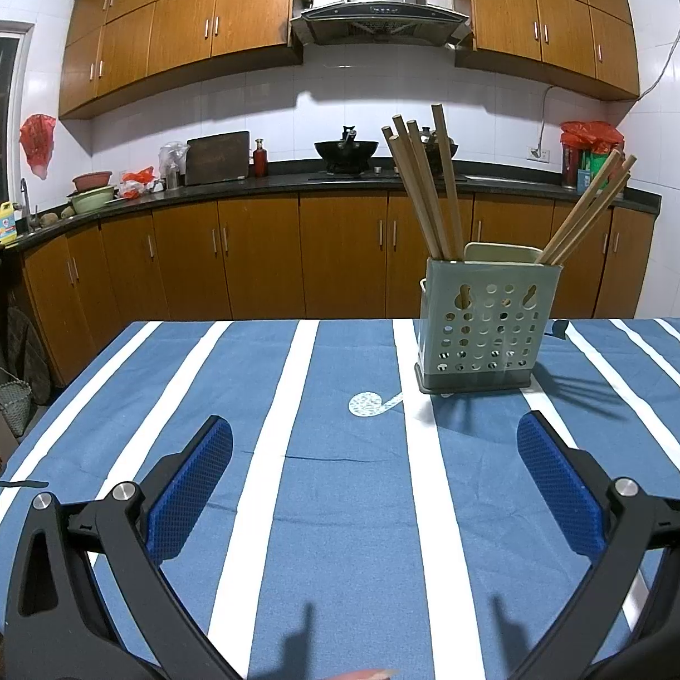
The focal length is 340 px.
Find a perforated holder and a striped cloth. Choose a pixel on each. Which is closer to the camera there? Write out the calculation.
Perforated holder: at (486, 306), depth ~ 30.8 cm
Striped cloth: at (375, 522), depth ~ 21.3 cm
Compare the depths: 21.3 < 30.8
Answer: striped cloth
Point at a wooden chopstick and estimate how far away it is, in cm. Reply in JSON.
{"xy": [613, 160], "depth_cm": 20.1}
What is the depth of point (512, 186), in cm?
140.3
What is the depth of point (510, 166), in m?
1.853
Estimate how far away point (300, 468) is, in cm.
25.7
